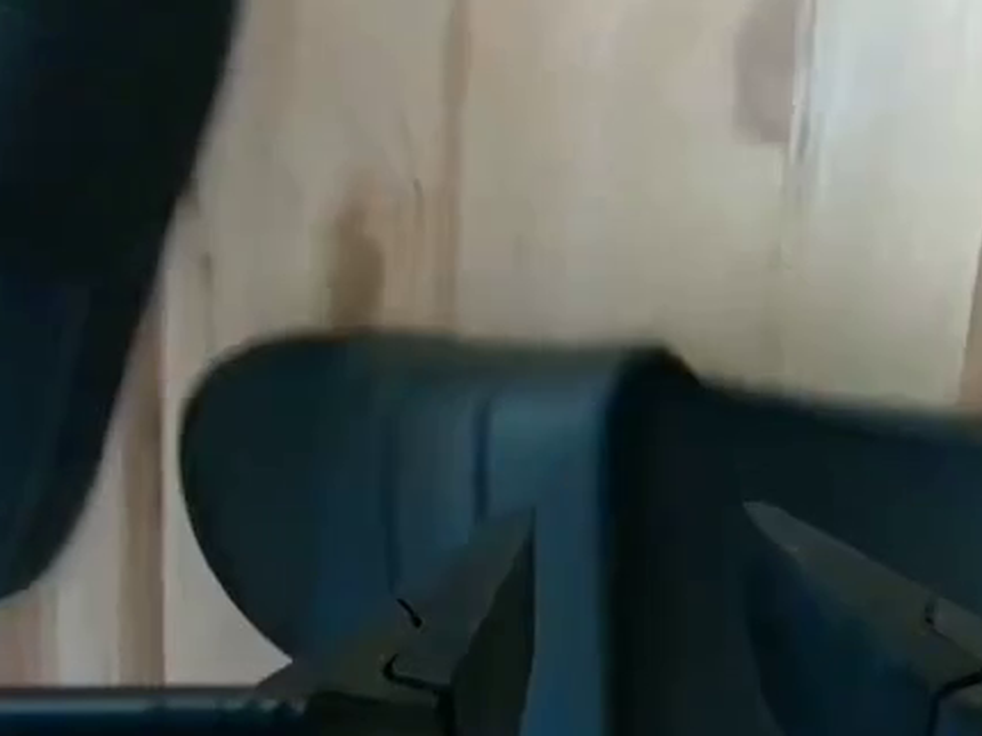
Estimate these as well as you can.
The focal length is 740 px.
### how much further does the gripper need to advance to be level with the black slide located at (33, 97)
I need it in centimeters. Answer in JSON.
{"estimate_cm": 8}

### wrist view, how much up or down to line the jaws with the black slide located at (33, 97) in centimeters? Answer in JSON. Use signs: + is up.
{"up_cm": 7}

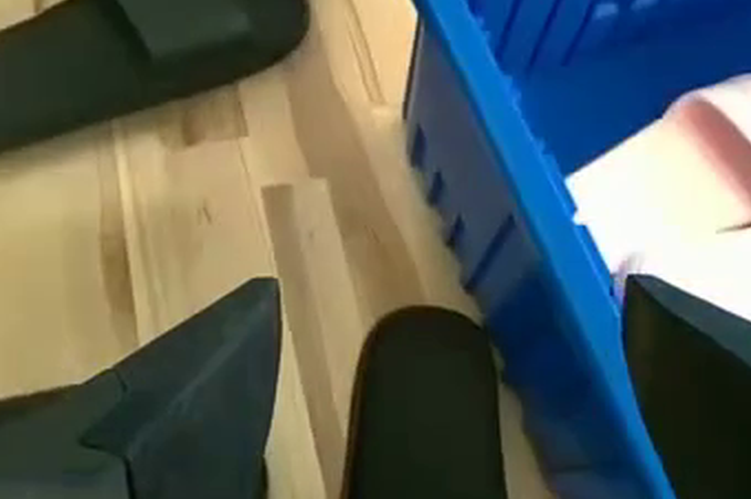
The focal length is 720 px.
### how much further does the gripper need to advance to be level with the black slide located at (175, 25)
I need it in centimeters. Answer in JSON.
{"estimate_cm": 38}

